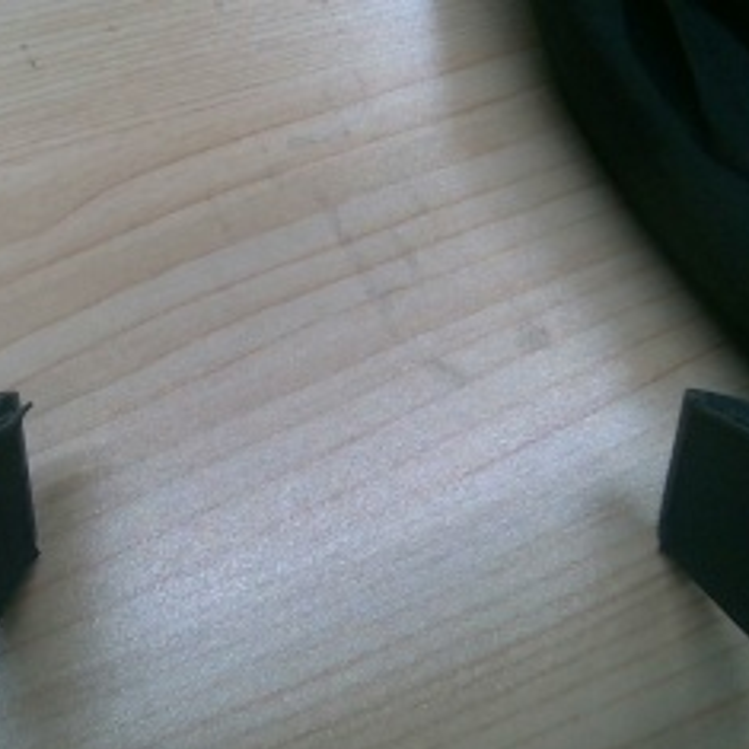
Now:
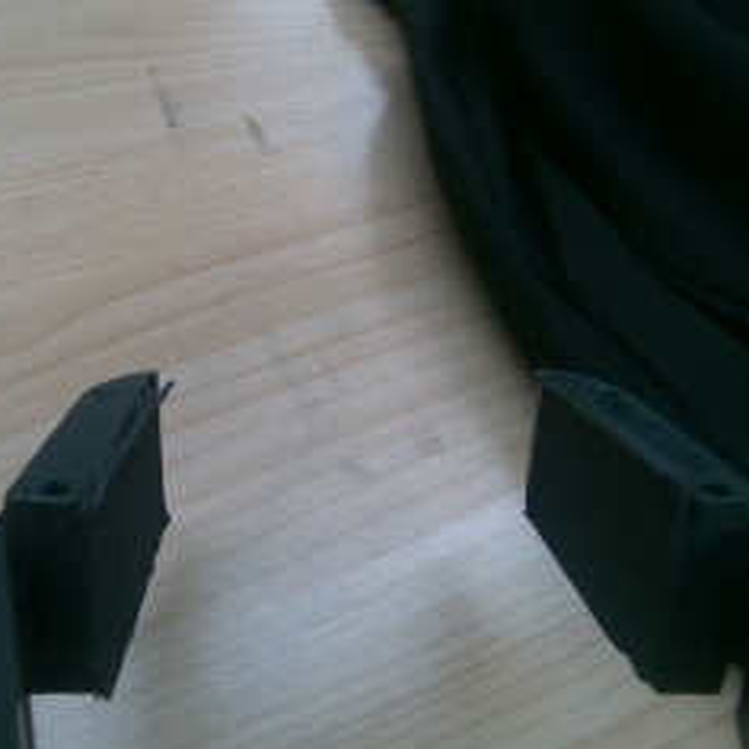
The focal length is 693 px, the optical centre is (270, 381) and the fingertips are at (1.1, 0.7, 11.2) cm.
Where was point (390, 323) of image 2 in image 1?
[477, 195]
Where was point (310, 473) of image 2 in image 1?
[391, 373]
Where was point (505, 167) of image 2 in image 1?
[612, 2]
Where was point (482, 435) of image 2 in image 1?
[598, 324]
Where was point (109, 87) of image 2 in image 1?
out of view
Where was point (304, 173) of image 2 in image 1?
[361, 22]
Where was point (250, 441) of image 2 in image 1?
[315, 336]
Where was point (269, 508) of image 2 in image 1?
[343, 415]
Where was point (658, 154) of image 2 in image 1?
out of view
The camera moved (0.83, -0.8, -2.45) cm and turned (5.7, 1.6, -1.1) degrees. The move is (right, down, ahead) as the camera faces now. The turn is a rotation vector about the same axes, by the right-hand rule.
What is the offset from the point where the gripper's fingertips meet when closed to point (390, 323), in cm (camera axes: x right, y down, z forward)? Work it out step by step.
In image 1: (477, 195)
Lens distortion: small
Corrected for the turn = (477, 195) rotated by (-5.7, -1.6, 1.1) degrees = (455, 272)
Shift in x = 455 - 390 = 65 px
Pixels from centre = 455 - 270 = 185 px
Depth = (focal length * move right - pixels from centre * move ahead) / shift = (693 * 0.83 - 185 * (-2.45)) / 65 = (575.19 - (-453.25)) / 65 = 1028.44 / 65 = 15.8 cm
Right of the camera = (x - centre x) * depth / focal length = (390 - 270) * 15.8 / 693 = 2.7 cm
Down from the camera = (y - centre y) * depth / focal length = (323 - 381) * 15.8 / 693 = -1.3 cm
From the fingertips = (right, down, depth) - fingertips = (2.7, -1.3, 15.8) - (1.1, 0.7, 11.2) = (1.6, -2.0, 4.6) cm
Is that point where the fingertips would close? no
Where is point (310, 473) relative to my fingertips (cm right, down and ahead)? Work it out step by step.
In image 1: (391, 373)
Lens distortion: small
Corrected for the turn = (391, 373) rotated by (-5.7, -1.6, 1.1) degrees = (371, 444)
Shift in x = 371 - 310 = 61 px
Pixels from centre = 371 - 270 = 101 px
Depth = (focal length * move right - pixels from centre * move ahead) / shift = (693 * 0.83 - 101 * (-2.45)) / 61 = (575.19 - (-247.45)) / 61 = 822.64 / 61 = 13.5 cm
Right of the camera = (x - centre x) * depth / focal length = (310 - 270) * 13.5 / 693 = 0.8 cm
Down from the camera = (y - centre y) * depth / focal length = (473 - 381) * 13.5 / 693 = 1.8 cm
From the fingertips = (right, down, depth) - fingertips = (0.8, 1.8, 13.5) - (1.1, 0.7, 11.2) = (-0.3, 1.1, 2.3) cm
Is that point where the fingertips would close? no
